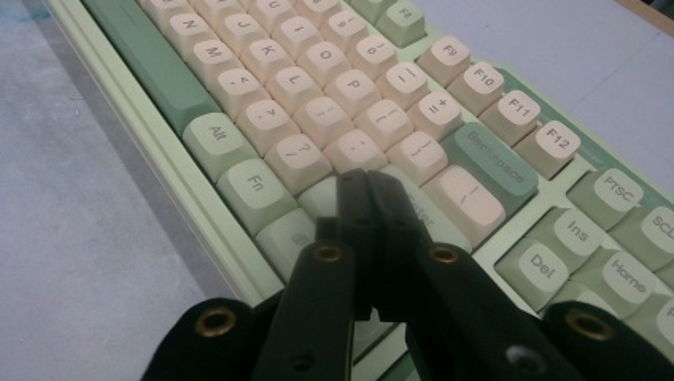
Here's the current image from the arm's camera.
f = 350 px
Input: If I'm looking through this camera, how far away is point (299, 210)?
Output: 108 mm
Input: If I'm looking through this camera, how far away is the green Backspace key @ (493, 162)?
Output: 125 mm
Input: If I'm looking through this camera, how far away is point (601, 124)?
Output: 205 mm
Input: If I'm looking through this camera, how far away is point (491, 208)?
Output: 117 mm
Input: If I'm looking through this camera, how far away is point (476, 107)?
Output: 142 mm
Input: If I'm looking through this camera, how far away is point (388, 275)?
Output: 76 mm
